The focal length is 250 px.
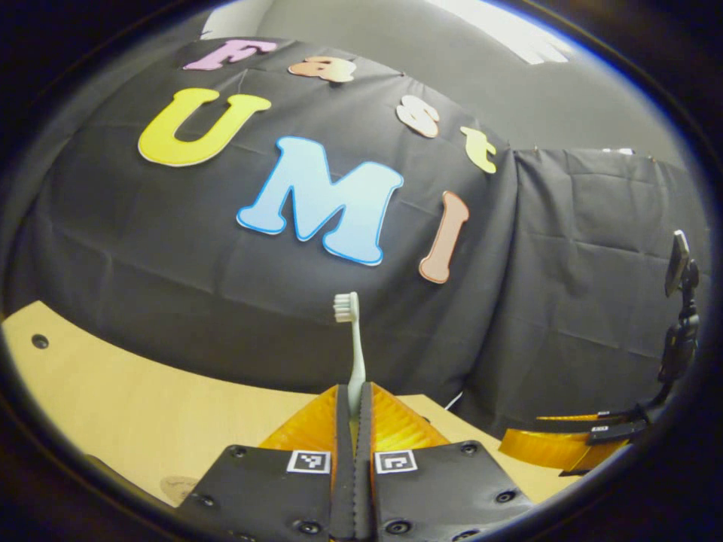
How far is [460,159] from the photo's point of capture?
84.2cm

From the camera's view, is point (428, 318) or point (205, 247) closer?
point (205, 247)

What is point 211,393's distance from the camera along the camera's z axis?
0.366m

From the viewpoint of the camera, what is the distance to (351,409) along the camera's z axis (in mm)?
102

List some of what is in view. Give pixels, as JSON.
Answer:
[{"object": "desktop", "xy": [119, 406]}]

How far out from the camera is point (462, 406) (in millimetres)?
899

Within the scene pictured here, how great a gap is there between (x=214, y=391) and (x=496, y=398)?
1043mm

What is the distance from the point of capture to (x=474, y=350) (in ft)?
3.250

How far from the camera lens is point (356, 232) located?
2.247 feet

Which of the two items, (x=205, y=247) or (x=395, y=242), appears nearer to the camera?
(x=205, y=247)

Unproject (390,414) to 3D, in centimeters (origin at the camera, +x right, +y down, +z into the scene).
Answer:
(1.4, 7.3, 9.0)

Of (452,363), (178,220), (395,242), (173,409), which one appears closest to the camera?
(173,409)

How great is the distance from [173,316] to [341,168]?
652 millimetres

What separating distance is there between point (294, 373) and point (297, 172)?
650 millimetres

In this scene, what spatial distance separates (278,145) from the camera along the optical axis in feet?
1.805

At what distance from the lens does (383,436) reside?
7.1cm

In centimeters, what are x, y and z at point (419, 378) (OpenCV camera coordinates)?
(23.9, 48.8, 86.2)
